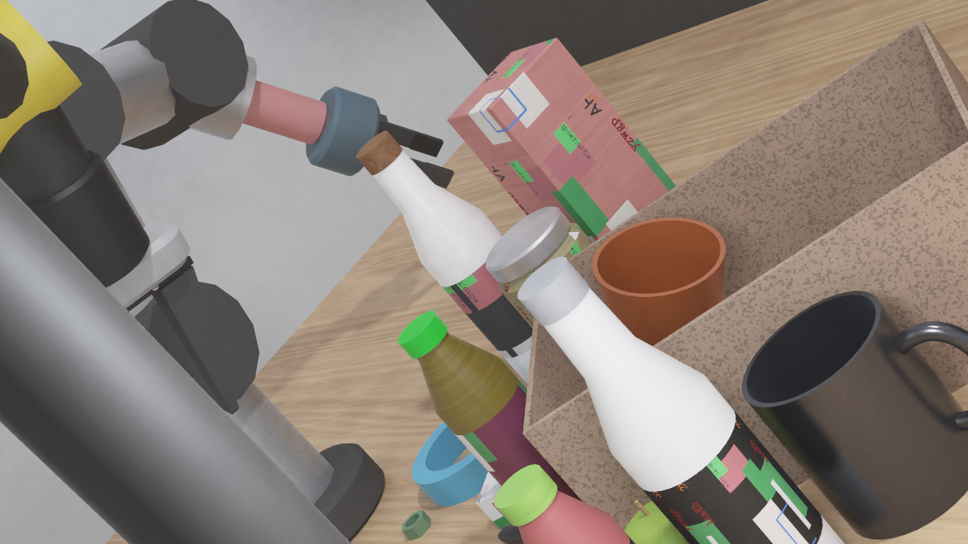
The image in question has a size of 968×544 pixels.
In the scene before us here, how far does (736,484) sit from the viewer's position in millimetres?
873

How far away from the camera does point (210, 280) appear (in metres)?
3.527

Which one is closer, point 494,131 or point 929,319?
point 929,319

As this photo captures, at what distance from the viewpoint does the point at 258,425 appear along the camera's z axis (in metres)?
1.399

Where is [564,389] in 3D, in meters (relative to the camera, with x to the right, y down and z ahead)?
(0.050, 0.073, 1.116)

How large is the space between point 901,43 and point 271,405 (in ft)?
1.898

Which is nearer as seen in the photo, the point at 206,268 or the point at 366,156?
the point at 366,156

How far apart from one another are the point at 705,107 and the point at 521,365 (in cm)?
39.2

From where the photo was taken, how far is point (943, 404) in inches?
36.13

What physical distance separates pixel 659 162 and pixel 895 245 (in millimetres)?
655

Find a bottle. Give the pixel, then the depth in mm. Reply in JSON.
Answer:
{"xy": [672, 425], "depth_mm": 860}

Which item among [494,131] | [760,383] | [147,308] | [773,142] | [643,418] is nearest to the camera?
[643,418]

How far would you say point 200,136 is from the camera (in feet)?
11.558

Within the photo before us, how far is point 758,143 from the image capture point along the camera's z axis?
3.774 feet

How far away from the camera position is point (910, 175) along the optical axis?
115.3cm

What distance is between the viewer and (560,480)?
3.751 feet

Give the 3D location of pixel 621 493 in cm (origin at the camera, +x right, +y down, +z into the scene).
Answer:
(7.9, 12.7, 104.0)

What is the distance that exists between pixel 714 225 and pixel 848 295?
0.241 metres
